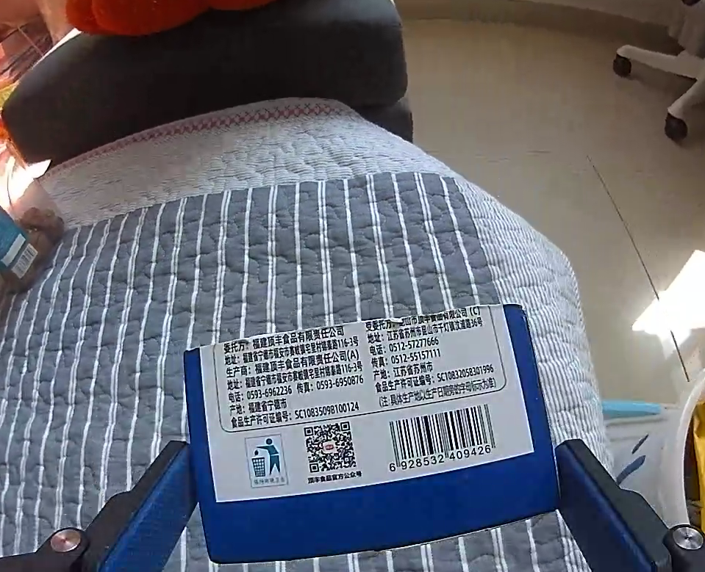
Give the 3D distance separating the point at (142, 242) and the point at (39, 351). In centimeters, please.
About 13.7 centimetres

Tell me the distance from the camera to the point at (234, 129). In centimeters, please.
About 47.1 centimetres

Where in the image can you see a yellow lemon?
Yellow lemon not visible

